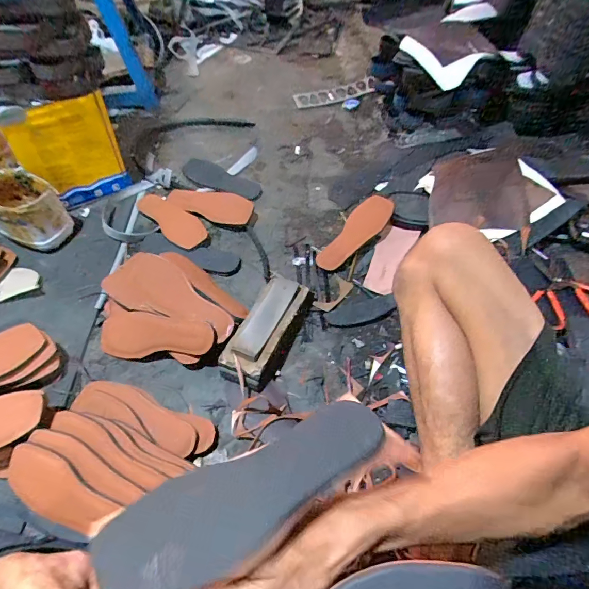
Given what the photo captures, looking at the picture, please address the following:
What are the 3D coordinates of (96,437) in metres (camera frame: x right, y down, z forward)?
(-0.304, 0.221, 0.533)

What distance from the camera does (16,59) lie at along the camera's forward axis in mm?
782

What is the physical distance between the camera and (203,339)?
26.47 inches

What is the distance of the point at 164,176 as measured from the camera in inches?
41.28

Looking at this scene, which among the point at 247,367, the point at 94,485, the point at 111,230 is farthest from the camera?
the point at 111,230

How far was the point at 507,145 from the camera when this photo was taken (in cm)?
110.4

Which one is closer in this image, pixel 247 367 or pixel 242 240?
pixel 247 367

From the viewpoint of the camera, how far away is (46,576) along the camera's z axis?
0.403 meters

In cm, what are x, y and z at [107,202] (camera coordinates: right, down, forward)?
(-51.3, -24.3, 101.8)

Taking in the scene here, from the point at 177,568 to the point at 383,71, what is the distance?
126.3 cm

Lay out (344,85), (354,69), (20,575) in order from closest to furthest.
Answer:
1. (20,575)
2. (344,85)
3. (354,69)

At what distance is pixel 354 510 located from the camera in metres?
0.291

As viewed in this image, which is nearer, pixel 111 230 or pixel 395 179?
pixel 111 230

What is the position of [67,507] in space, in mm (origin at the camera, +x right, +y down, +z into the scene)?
(-323, 303, 479)

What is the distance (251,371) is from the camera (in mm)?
645

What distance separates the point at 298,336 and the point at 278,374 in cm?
9.5

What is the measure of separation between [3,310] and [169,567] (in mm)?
780

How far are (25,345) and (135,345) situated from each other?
0.199 meters

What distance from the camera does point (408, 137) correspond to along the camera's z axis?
107.6 centimetres

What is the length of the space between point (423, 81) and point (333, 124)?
35.2 centimetres

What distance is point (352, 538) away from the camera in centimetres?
27.4

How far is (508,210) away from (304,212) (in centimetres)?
44.0

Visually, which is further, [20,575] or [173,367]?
[173,367]
